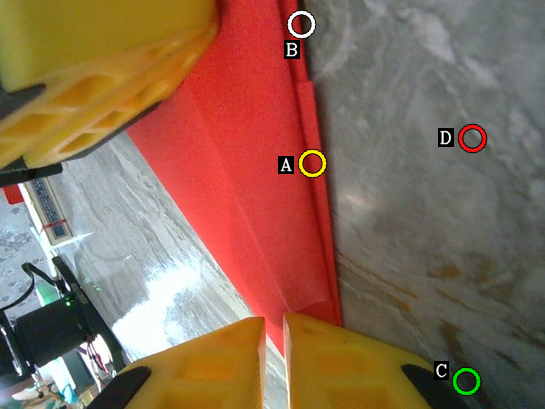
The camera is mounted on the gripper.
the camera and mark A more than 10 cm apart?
no
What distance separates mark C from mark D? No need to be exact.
Best guess: 4 cm.
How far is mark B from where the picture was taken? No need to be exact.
Roughly 6 cm.
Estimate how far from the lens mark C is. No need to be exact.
Depth: 6 cm.
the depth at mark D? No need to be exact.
Estimated at 5 cm.
